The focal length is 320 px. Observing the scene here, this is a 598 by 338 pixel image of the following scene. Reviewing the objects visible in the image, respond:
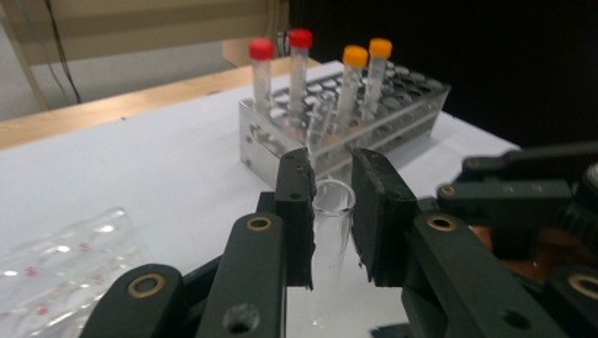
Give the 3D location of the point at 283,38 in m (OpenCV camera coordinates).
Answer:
(-0.085, -0.729, 1.767)

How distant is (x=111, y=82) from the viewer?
75.00 inches

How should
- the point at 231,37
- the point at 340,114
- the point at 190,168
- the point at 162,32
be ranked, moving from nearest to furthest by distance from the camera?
the point at 340,114, the point at 190,168, the point at 162,32, the point at 231,37

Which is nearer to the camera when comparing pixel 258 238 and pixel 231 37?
pixel 258 238

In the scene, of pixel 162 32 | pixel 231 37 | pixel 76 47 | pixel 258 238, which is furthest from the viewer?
pixel 231 37

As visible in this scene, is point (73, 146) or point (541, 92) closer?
point (73, 146)

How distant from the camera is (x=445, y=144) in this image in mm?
422

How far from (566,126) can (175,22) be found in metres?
1.53

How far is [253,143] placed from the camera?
31.8 centimetres

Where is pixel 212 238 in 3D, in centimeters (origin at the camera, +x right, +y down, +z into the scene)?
(-7.4, 5.9, 27.0)

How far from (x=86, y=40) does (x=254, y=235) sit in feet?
5.20

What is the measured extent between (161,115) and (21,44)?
121.8 centimetres

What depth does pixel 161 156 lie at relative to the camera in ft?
1.13

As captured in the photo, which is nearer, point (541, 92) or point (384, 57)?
point (384, 57)

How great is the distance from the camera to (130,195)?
297 mm

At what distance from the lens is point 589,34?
76.3 centimetres

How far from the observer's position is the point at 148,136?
1.216ft

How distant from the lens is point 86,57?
51.94 inches

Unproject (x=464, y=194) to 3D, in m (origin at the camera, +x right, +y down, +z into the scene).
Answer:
(0.073, 0.011, 0.139)

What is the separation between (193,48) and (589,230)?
8.827 feet

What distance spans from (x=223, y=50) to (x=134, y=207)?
2.33m

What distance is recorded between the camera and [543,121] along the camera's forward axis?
893 millimetres

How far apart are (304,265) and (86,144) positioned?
358mm
